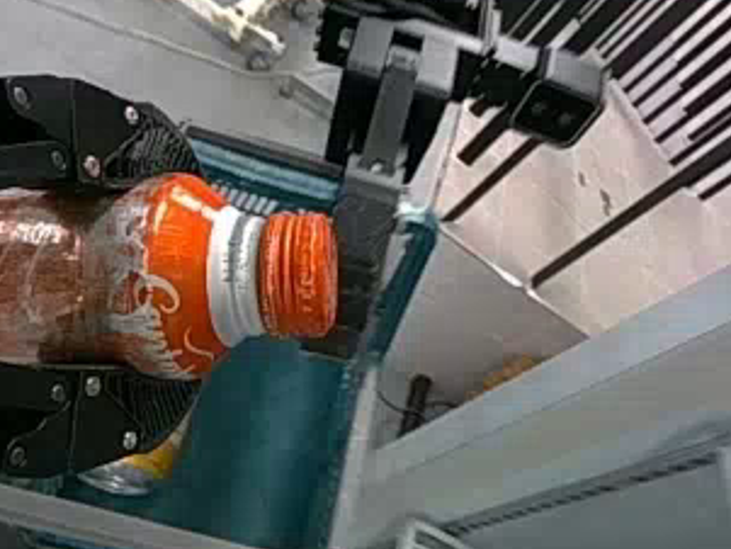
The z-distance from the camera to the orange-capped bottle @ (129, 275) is 125mm.
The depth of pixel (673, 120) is 3283mm.
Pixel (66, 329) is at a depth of 131mm.
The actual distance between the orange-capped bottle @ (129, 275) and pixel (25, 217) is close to 34mm.
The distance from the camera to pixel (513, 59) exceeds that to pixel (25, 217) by 166mm.
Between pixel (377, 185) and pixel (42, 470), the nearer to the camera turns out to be pixel (42, 470).
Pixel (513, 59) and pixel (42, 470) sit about 292mm from each other.
